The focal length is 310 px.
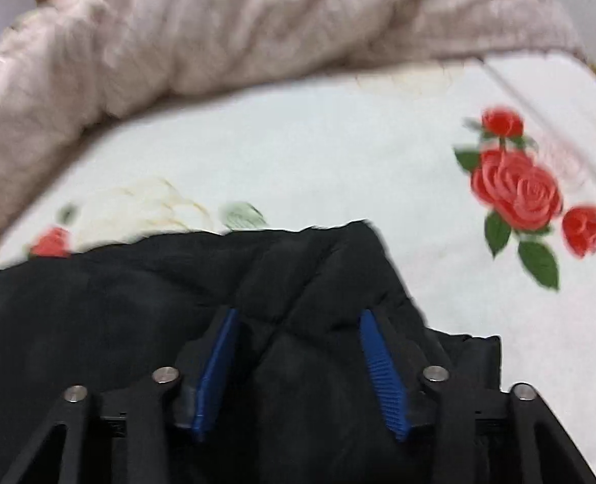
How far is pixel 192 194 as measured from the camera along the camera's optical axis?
0.949ft

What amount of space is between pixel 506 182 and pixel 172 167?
334 millimetres

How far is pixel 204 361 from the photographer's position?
83mm

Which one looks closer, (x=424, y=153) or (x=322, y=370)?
(x=322, y=370)

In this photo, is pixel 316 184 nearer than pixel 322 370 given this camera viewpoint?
No

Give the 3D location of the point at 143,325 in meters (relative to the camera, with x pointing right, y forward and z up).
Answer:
(-0.066, 0.120, -0.036)

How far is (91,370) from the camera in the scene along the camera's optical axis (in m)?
0.106

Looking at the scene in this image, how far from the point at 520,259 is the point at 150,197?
34.1 centimetres

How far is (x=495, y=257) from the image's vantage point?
0.635ft

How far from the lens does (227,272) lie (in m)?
0.139

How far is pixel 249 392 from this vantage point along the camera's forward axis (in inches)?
4.27

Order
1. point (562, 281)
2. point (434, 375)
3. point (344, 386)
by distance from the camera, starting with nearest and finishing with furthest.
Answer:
point (434, 375) → point (344, 386) → point (562, 281)

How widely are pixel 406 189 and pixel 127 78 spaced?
39.7 centimetres

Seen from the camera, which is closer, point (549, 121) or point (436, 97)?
point (549, 121)

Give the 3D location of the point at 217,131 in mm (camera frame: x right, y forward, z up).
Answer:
(-94, 342, 128)

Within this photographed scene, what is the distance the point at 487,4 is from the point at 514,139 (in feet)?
0.684

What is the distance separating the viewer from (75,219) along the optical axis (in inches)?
12.27

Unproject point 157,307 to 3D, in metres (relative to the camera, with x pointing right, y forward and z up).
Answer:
(-0.061, 0.125, -0.029)

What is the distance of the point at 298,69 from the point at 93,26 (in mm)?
311

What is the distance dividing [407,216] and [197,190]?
0.638ft

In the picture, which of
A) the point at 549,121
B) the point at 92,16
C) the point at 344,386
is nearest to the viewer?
the point at 344,386

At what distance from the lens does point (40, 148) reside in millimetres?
326

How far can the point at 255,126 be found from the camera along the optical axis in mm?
333
